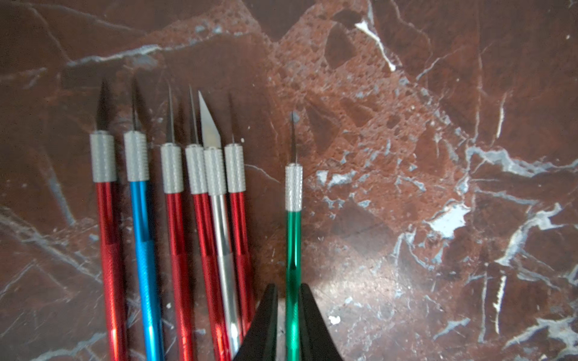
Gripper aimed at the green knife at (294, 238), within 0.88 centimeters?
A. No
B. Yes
A.
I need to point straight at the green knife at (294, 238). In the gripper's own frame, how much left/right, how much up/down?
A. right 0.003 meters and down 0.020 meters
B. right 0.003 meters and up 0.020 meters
B.
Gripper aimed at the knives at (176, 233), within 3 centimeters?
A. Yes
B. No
B.
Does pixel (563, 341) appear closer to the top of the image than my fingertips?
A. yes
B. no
B.
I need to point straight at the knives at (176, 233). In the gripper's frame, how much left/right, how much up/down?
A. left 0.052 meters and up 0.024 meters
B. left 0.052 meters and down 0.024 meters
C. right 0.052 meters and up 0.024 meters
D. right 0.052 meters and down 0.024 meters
A.
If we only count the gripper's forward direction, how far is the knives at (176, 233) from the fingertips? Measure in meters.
0.012 meters.
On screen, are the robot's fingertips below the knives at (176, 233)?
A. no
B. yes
B.
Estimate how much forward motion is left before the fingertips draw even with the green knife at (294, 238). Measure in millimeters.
13 millimeters.
